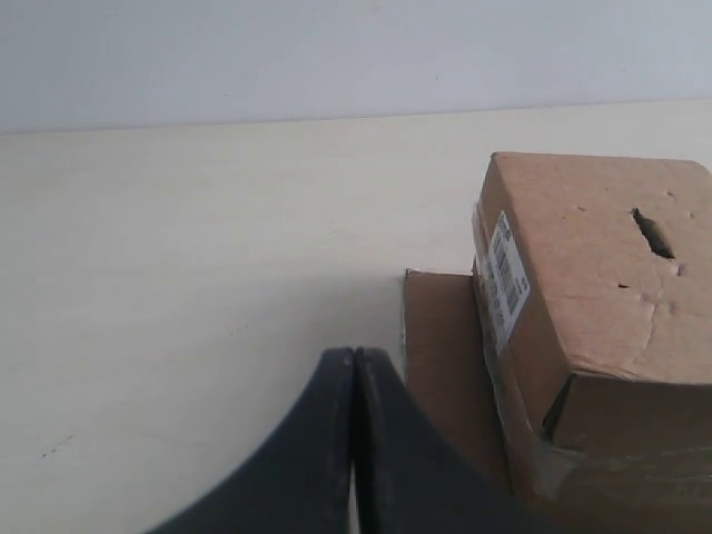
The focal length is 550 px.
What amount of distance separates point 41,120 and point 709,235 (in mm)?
636

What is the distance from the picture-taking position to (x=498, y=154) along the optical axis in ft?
1.175

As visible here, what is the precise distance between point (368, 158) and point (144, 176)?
22.7 cm

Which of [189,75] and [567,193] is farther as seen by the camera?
[189,75]

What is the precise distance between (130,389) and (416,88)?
0.480m

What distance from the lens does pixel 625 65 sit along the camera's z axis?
69.4cm

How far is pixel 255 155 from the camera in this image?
0.581 meters

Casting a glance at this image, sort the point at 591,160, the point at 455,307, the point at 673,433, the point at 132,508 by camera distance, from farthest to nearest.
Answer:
the point at 455,307
the point at 591,160
the point at 132,508
the point at 673,433

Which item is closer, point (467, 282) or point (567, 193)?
point (567, 193)

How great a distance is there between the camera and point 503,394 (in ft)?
0.923

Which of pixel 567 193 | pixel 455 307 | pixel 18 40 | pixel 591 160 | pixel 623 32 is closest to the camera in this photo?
pixel 567 193

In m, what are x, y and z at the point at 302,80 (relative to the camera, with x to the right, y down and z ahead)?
(-0.060, -0.187, 0.635)

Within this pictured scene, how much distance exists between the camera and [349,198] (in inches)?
20.21

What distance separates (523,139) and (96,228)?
0.455 m

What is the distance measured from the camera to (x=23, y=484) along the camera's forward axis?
11.03 inches

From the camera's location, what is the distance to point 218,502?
63 mm

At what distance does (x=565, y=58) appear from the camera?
67.4cm

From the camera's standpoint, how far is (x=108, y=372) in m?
0.341

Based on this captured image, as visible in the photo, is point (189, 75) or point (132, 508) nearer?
point (132, 508)

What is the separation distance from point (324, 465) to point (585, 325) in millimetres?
189

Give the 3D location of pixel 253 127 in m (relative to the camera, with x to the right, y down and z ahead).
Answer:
(-0.117, -0.134, 0.639)

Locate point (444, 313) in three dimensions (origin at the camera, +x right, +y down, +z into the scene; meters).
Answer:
(0.063, 0.049, 0.381)

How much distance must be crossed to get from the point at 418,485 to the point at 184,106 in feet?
2.049
